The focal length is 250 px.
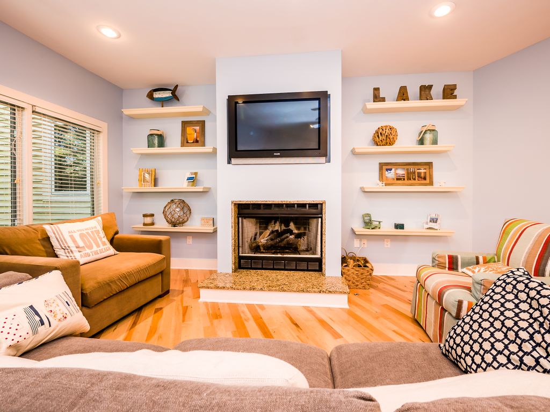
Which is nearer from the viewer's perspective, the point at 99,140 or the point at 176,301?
the point at 176,301

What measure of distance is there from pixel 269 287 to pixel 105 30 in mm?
2936

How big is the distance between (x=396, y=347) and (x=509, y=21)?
3084 millimetres

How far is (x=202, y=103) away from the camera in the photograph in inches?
144

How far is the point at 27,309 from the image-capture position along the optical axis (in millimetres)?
1028

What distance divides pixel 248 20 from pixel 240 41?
34 cm

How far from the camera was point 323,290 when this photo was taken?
2436mm

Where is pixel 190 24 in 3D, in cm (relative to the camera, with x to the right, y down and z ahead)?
(-79, -169, 236)

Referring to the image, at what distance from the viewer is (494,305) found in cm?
89

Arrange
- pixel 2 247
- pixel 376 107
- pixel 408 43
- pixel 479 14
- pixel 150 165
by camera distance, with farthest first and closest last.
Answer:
pixel 150 165 > pixel 376 107 > pixel 408 43 > pixel 479 14 > pixel 2 247

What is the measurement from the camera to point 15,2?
205 centimetres

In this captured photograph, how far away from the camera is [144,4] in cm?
209

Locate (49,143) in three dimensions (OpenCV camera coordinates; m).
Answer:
(-2.46, -0.68, 2.77)

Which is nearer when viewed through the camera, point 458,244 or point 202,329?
point 202,329

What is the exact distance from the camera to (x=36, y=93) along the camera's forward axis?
8.45 feet

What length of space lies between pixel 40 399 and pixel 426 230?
11.8 feet

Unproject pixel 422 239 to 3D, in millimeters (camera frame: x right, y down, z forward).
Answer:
(1981, 451, 3410)

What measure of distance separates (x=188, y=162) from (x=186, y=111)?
2.28 ft

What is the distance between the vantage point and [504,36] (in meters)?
2.55

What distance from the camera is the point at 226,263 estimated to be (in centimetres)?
295

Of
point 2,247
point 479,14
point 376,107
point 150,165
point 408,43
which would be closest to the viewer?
point 2,247

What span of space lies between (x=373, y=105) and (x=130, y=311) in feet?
11.2

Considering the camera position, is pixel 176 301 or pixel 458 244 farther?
pixel 458 244
